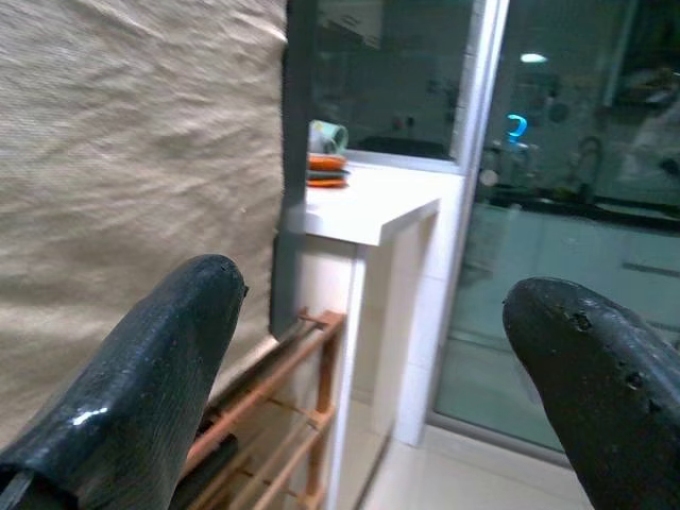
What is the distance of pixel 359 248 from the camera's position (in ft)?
2.206

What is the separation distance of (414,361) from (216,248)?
2.863 ft

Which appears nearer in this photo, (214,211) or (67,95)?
(67,95)

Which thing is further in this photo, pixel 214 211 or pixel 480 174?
pixel 480 174

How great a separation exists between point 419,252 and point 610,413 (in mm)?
969

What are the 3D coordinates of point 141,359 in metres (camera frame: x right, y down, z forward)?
(-0.028, 0.015, 0.061)

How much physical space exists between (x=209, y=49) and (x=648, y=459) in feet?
1.142

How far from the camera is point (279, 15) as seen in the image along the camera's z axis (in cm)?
39.5

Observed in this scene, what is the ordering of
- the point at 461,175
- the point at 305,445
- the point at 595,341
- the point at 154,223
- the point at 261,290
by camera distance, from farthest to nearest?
the point at 461,175 → the point at 305,445 → the point at 261,290 → the point at 154,223 → the point at 595,341

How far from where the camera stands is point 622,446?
6.7 cm

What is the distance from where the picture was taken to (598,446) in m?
0.071

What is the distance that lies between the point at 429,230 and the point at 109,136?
873 mm

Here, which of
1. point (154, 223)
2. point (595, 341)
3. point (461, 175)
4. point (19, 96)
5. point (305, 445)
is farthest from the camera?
point (461, 175)

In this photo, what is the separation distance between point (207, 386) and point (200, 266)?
24 millimetres

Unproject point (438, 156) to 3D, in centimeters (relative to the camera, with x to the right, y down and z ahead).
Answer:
(24.4, -23.2, 106.2)

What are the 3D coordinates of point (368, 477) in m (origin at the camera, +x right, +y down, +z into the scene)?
(0.066, 0.525, 0.991)

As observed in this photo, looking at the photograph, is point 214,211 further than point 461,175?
No

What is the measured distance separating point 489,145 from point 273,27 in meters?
0.853

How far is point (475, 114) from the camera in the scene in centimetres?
100.8

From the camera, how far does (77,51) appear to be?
0.773ft

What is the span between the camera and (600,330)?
7.1 cm

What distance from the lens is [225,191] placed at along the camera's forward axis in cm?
36.8

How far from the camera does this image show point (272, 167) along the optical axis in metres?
0.428
